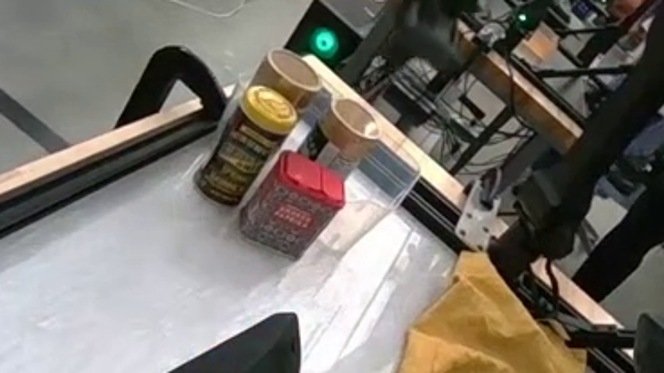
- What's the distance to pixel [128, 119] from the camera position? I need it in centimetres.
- About 68.9 centimetres
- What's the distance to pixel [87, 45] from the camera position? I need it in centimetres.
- About 218.7 centimetres
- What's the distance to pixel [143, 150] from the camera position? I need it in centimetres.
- About 55.2 centimetres
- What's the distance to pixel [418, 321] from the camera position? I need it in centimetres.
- About 58.4 centimetres
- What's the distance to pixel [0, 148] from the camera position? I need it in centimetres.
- About 164.8 centimetres
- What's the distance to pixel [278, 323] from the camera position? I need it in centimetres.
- About 9.9 centimetres
